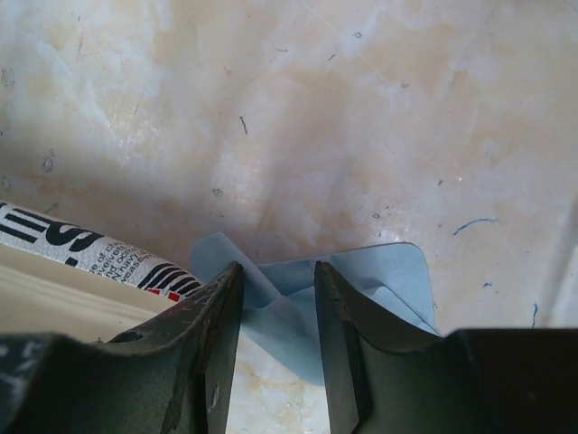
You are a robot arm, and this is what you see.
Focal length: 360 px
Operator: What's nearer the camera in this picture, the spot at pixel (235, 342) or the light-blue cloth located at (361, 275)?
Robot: the spot at pixel (235, 342)
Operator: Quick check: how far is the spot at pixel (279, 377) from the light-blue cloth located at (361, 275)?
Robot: 6.6 centimeters
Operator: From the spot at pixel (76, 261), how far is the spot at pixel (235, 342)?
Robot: 5.9 centimeters
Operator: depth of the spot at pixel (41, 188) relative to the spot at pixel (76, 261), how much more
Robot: 4.9 centimeters
